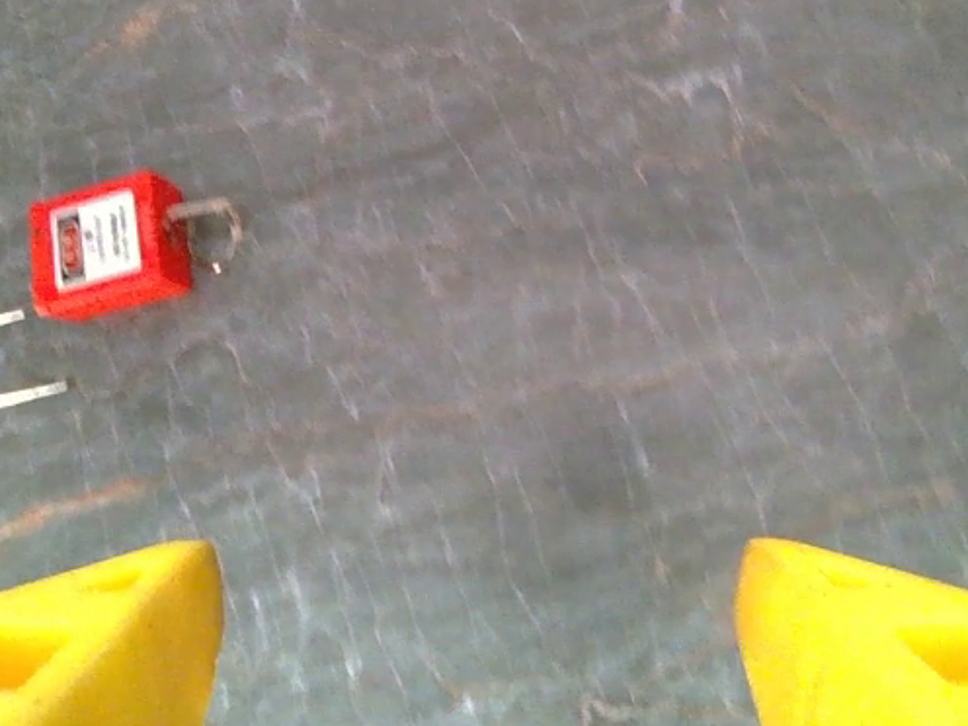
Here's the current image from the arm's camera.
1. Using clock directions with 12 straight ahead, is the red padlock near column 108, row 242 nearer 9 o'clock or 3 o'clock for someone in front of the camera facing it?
3 o'clock
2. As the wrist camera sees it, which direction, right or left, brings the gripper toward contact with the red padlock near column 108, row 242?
left
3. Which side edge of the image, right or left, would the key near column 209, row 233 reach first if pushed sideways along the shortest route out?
left
